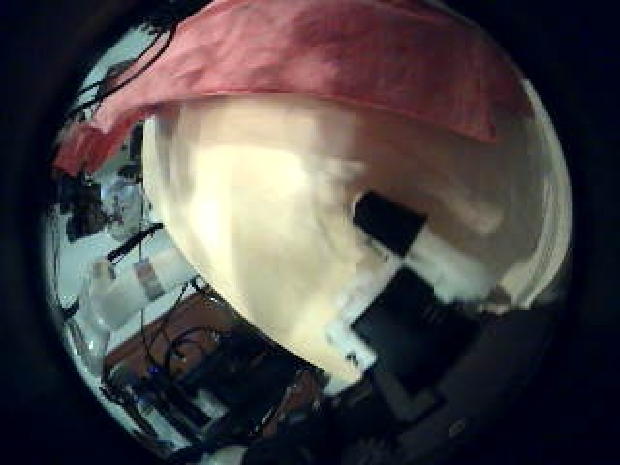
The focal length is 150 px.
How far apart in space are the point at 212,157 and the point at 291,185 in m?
0.088

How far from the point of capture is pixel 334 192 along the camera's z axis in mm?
73

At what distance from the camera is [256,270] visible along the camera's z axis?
12.8 centimetres

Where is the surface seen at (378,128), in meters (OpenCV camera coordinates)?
(0.033, -0.045, 0.053)

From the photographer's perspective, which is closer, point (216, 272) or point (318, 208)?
point (318, 208)

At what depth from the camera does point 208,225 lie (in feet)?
0.480

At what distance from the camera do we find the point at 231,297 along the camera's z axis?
0.614 feet

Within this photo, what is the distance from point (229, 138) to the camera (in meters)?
0.092

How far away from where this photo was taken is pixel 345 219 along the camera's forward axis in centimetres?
7.5

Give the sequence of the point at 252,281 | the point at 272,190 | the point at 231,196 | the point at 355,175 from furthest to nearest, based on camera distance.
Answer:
the point at 252,281
the point at 231,196
the point at 272,190
the point at 355,175

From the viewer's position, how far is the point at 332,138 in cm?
6.4

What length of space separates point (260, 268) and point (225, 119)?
128 mm

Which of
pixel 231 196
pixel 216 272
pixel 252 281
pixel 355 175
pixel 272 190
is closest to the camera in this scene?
pixel 355 175

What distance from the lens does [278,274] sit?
0.378 feet

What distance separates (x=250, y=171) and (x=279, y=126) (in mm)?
36

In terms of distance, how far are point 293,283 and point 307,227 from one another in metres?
0.051

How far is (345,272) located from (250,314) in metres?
0.165

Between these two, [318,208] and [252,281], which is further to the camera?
[252,281]

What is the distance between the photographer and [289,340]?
0.154 m

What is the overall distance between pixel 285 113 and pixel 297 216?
6.1cm

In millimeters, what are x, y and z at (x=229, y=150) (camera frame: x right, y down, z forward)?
(-58, -60, 96)

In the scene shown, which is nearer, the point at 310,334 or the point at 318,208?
the point at 318,208

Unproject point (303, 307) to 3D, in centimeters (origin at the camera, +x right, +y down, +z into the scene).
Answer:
(-0.2, 6.7, 11.6)
